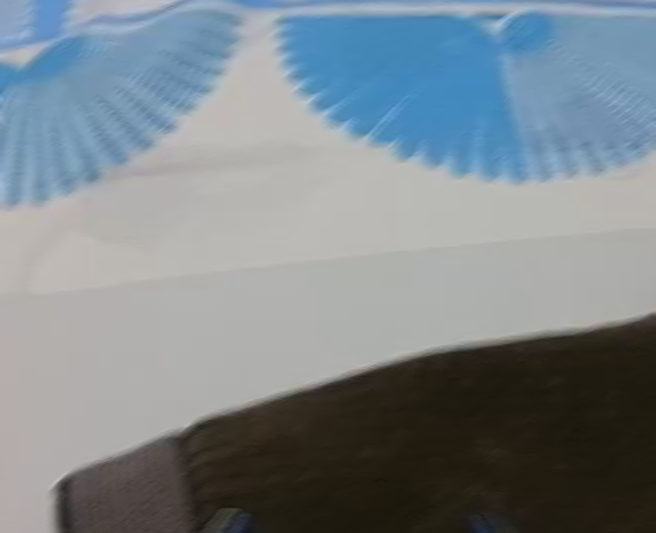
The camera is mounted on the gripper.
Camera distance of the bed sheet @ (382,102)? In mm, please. 383 mm
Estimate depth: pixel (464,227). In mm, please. 329 mm
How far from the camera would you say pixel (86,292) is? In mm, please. 312 mm
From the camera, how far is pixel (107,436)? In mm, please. 268 mm
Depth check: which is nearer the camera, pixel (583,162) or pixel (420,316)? pixel (420,316)
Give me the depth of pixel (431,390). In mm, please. 229 mm
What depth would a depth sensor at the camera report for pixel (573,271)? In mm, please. 312 mm
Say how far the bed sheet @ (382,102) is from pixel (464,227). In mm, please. 94 mm
